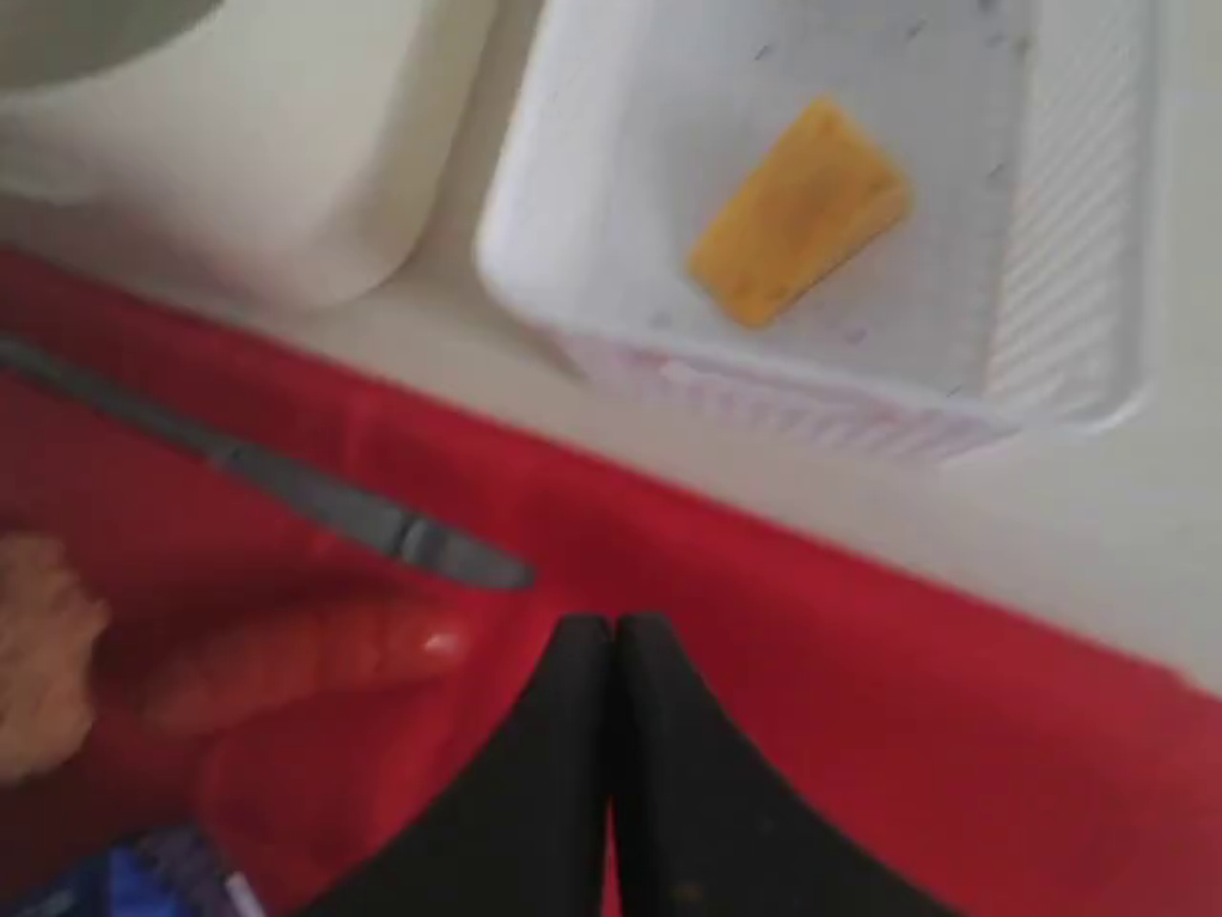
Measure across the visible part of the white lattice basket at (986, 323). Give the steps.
Real span ≈ 14.9 cm
Opposite edges: (482, 230), (1148, 230)
Span in pixels = 1148 - 482 = 666 px
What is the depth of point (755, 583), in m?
0.27
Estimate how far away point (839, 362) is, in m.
0.29
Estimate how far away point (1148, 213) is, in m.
0.21
